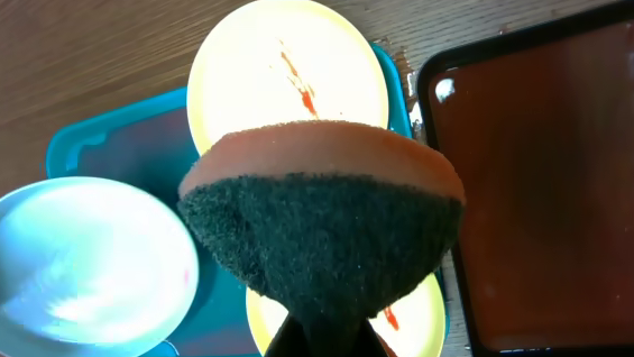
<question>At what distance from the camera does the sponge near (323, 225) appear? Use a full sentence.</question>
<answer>The camera depth at the sponge near (323, 225) is 68 millimeters.</answer>
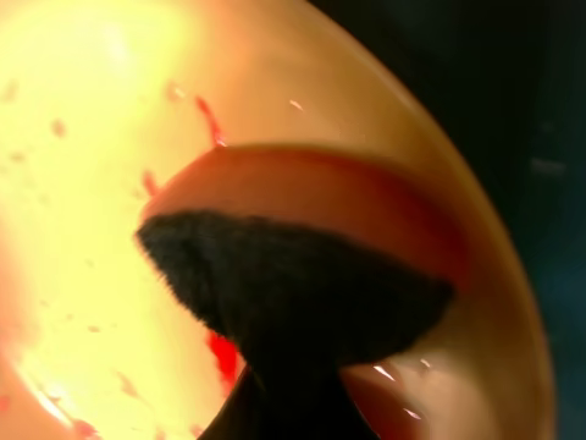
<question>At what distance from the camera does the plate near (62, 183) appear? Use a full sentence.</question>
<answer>The camera depth at the plate near (62, 183) is 110 millimeters.</answer>
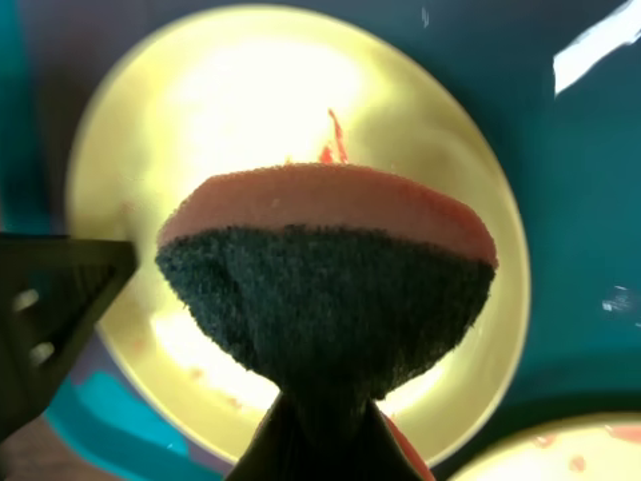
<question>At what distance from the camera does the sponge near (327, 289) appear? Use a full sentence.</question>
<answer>The camera depth at the sponge near (327, 289) is 69 millimeters.</answer>
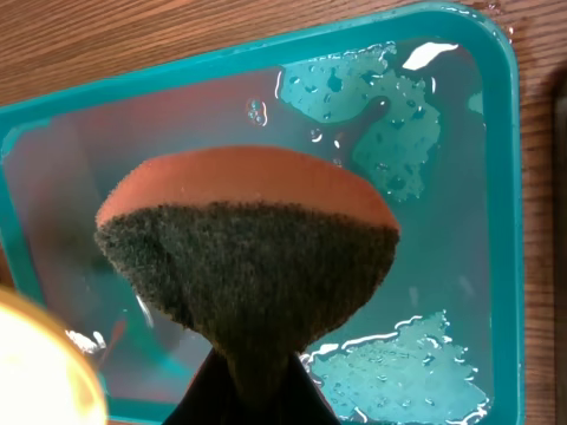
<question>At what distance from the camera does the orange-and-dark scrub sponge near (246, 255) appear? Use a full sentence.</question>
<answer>The camera depth at the orange-and-dark scrub sponge near (246, 255) is 68 millimeters.</answer>
